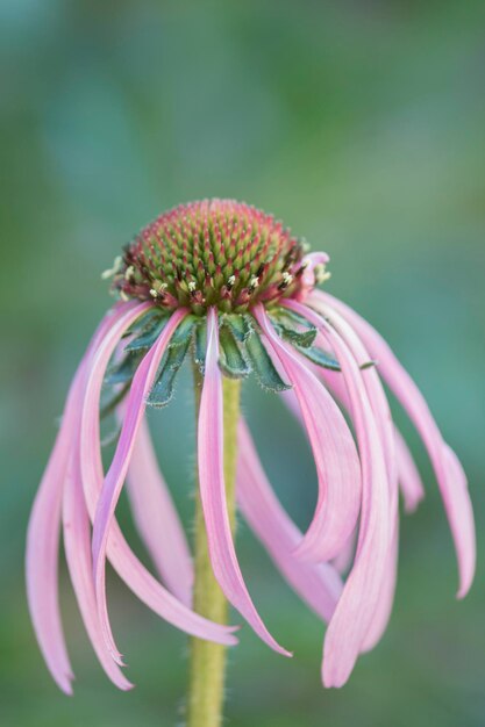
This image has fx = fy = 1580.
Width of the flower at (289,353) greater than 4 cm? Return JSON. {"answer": true}
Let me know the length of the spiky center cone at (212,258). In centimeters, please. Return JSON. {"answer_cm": 2.8}
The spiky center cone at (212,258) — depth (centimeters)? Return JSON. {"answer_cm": 24.0}
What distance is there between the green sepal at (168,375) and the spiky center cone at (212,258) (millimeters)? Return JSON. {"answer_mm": 28}
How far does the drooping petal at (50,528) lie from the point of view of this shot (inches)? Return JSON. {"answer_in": 9.2}
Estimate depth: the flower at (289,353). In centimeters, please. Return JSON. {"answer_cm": 21.8}
